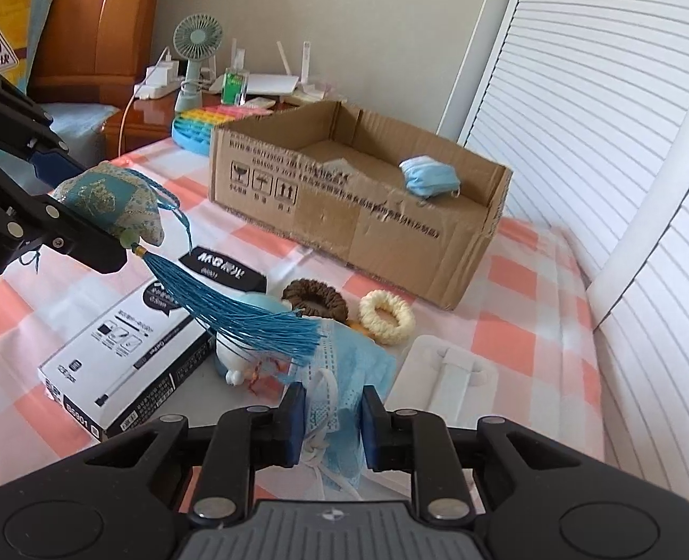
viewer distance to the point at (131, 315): 21.6 cm
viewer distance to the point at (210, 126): 49.9 cm
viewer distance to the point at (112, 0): 62.6 cm
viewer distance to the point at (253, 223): 35.7 cm
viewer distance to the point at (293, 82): 88.9 cm
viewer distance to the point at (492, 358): 28.9 cm
